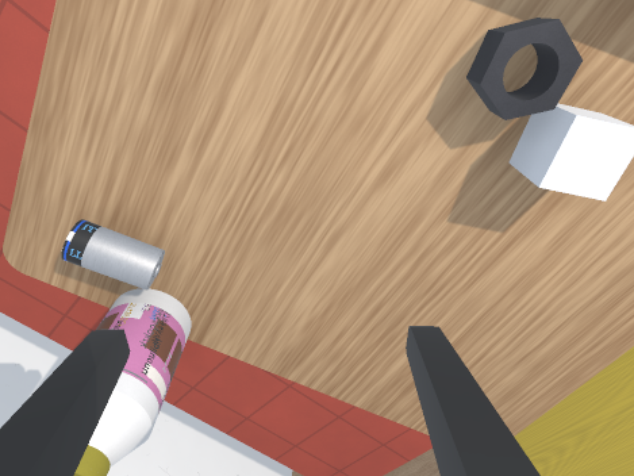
Q1. Check which of the block at column 576, row 150 and the battery at column 112, row 254 is farther from the camera.
A1. the battery

Q2. Checking: how far is pixel column 464, row 156 from my camera right now?
A2. about 22.5 centimeters

Q3. What distance is the bottle at column 138, row 384 from the camera at?
A3. about 21.3 centimeters

Q4. How far does the bottle at column 138, row 384 sit from the nut at column 545, row 75?
A4. about 25.5 centimeters

Q5. What's the z-distance of the nut at column 545, row 75 from the camera?
A5. about 19.4 centimeters

Q6. What's the camera's distance to pixel column 502, row 19?
A6. about 19.1 centimeters

Q7. How much distance separates the camera from pixel column 473, row 288?
A7. about 27.0 centimeters

Q8. Estimate the true distance between the block at column 576, row 150 and the battery at column 112, row 254.
A8. about 24.3 centimeters

